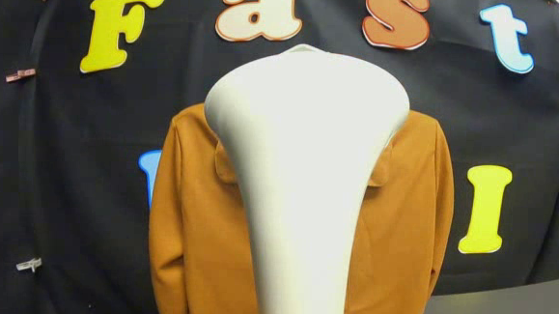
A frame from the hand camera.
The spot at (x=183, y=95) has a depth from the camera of 81 cm.
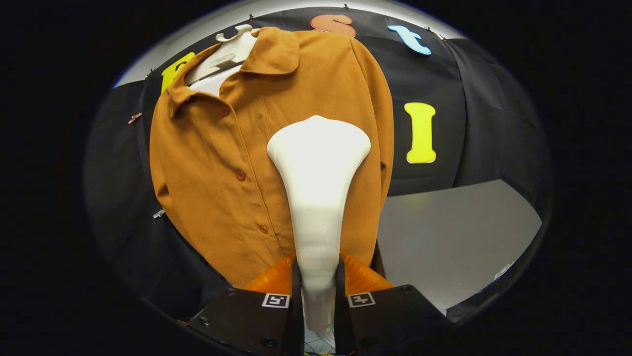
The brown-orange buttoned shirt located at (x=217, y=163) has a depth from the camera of 19 cm.
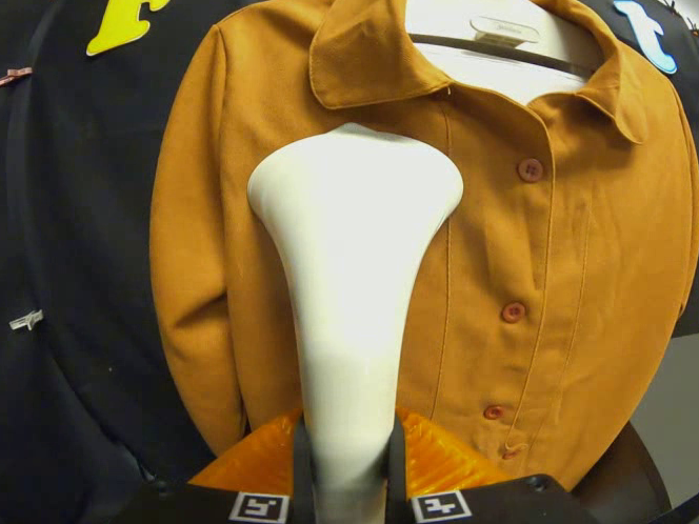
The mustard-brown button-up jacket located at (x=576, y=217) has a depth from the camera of 18 cm.
